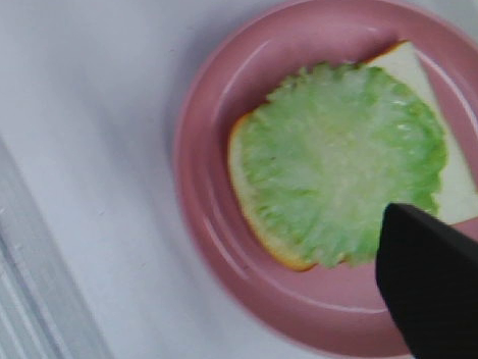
If I wanted my jaws lined up with the plate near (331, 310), how far would I slide sideways? Use centimeters. Number only. Count left as positive.
=> -9.4
Which one, up or down in the camera frame, makes the tool point straight at the plate?
=> down
Would the hand remain short of the plate following a 5.6 cm forward move along its axis? Return a boolean.
=> true
